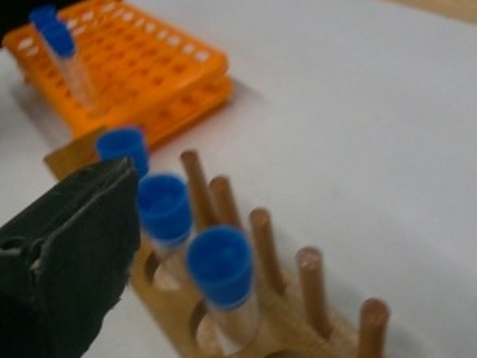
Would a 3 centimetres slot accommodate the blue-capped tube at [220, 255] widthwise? Yes
